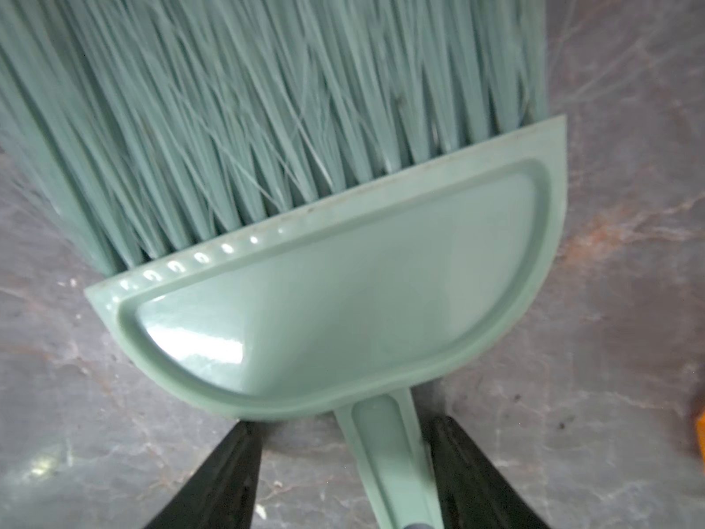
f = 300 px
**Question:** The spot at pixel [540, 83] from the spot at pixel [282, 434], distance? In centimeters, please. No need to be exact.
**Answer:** 12

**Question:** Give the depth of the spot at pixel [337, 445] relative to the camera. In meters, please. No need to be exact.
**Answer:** 0.10

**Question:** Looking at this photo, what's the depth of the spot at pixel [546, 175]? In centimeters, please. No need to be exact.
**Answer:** 7

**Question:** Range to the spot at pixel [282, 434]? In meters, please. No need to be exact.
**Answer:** 0.10

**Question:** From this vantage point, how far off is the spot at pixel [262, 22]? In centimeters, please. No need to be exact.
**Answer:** 7

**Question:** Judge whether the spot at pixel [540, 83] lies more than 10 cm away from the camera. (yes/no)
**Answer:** no

